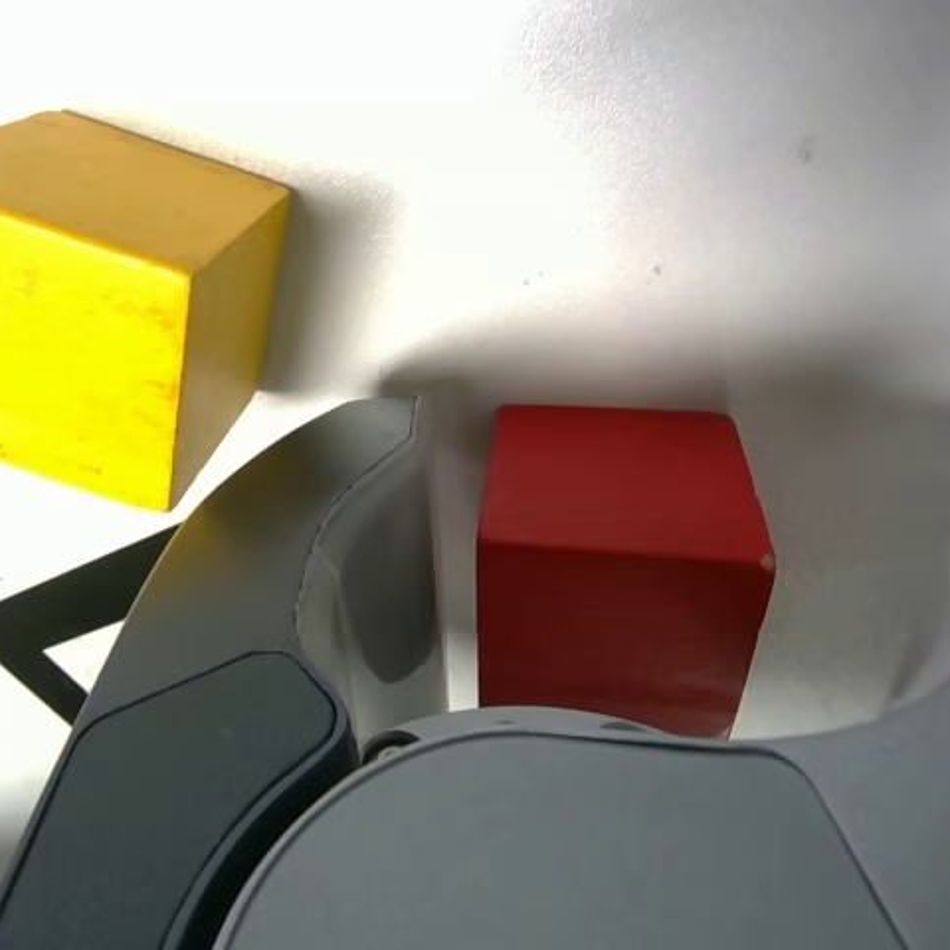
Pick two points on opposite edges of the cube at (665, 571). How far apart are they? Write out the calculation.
Actual span ~ 4.0 cm
Edges: (478, 563), (773, 577)
Apparent span = sqrt((773 - 478)**2 + (577 - 563)**2) = 295 px
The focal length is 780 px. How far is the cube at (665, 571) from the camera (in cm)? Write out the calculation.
Distance = focal length * actual span / apparent span = 780 * 4.0 / 295 = 10.6 cm
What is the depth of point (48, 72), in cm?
11.9
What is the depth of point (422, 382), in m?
0.140
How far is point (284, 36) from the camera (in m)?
0.111
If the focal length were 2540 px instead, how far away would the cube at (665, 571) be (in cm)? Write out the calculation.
Distance = focal length * actual span / apparent span = 2540 * 4.0 / 295 = 34.4 cm
